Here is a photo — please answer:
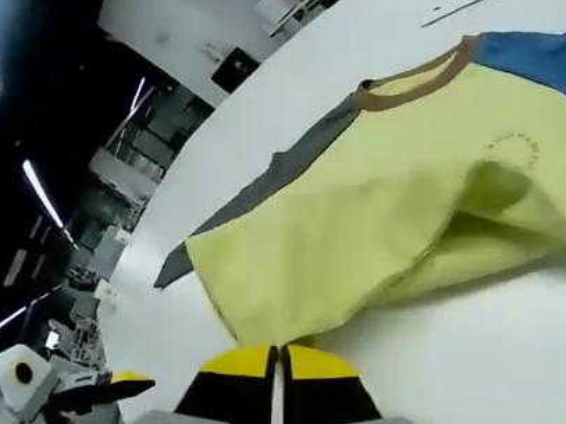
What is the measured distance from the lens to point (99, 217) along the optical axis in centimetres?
497.5

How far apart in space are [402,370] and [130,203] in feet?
19.837

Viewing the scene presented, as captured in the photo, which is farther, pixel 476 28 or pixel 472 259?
pixel 476 28

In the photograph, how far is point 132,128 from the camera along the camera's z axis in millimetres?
4974

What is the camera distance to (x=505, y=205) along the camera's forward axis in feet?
0.319

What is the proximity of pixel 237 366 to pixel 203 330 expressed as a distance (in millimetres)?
219

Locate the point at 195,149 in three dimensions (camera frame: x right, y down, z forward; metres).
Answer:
(-0.337, -0.241, 1.080)

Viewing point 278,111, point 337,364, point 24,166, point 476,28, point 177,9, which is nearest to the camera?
point 337,364

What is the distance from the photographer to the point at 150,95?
15.232 feet

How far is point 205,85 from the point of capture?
9.411 feet

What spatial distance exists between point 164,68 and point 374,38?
3.184 m

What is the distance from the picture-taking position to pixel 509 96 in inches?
4.86

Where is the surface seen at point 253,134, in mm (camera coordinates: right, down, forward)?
(-55, -149, 545)

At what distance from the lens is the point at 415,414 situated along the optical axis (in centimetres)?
9.3

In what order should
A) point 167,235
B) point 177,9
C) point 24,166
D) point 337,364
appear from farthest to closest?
point 24,166 > point 177,9 > point 167,235 > point 337,364

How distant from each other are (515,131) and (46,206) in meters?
5.972

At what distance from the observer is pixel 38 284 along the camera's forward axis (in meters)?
4.125

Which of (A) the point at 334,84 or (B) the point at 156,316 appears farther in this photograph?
(B) the point at 156,316

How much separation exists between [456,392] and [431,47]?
29.0 centimetres

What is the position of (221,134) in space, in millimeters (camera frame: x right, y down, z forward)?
(-174, -222, 806)

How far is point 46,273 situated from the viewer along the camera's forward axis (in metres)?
4.270

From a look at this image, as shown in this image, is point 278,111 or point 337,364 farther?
point 278,111

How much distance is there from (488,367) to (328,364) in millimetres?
65
